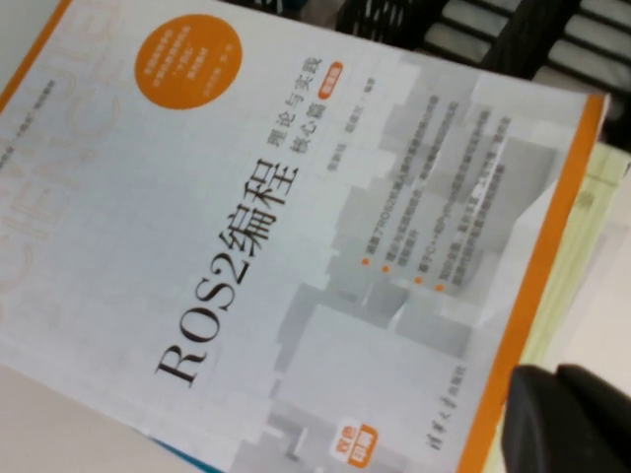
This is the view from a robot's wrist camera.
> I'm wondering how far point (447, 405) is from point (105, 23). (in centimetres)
24.0
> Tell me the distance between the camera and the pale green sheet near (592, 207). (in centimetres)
25.0
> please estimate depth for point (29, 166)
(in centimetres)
27.7
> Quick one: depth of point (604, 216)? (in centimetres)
24.8
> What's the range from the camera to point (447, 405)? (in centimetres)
21.7
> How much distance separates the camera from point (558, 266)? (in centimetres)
24.3
